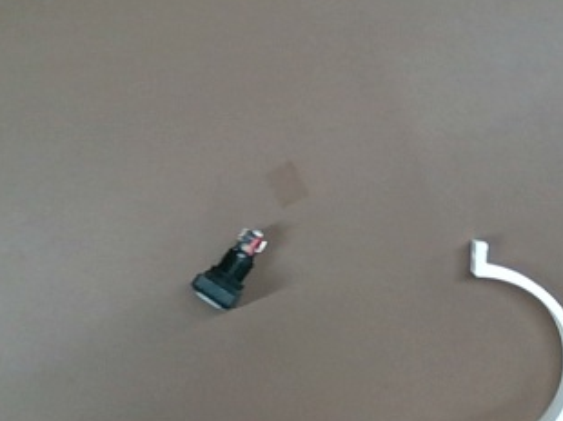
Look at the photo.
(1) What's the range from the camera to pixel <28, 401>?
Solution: Maybe 569 millimetres.
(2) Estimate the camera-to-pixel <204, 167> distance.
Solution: It's roughly 544 millimetres from the lens.
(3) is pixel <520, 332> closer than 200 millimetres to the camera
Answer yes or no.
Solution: No.
